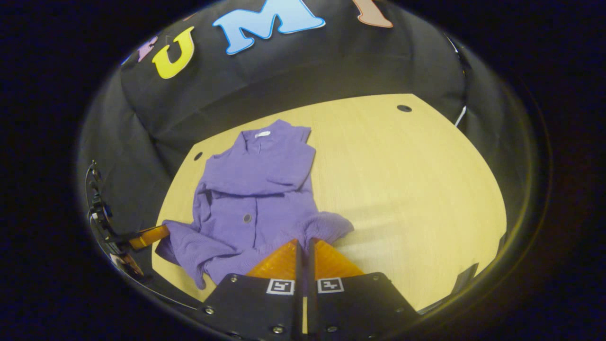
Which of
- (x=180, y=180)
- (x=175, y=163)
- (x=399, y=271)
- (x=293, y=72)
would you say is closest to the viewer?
(x=399, y=271)

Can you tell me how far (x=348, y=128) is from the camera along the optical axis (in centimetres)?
41.1

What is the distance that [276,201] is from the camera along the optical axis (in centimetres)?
28.9

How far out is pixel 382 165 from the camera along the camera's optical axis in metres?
0.296

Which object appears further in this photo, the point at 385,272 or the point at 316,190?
the point at 316,190

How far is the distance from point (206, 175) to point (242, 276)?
0.370 m

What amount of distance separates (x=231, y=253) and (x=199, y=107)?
691 mm

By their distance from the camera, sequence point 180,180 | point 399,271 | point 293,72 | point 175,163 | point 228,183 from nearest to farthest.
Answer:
point 399,271
point 228,183
point 293,72
point 180,180
point 175,163

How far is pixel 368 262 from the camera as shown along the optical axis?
0.612 ft

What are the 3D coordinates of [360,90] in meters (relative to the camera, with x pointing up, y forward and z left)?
(0.380, 0.490, -0.226)

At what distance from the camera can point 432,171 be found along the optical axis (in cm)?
24.1

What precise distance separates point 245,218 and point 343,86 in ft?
1.935

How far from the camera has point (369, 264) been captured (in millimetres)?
183

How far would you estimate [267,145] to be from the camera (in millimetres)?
448

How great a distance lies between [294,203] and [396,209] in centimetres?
18.2

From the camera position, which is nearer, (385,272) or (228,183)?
(385,272)

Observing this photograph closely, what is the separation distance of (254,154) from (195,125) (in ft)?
1.593

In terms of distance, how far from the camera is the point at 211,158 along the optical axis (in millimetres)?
461

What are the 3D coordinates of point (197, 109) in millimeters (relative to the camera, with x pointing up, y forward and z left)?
(346, 520, 496)

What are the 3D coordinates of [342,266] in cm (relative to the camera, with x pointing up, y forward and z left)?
(-7.3, 8.7, -2.7)

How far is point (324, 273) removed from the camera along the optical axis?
0.079m

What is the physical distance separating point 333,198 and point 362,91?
510 millimetres

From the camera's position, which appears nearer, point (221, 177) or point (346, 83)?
point (221, 177)
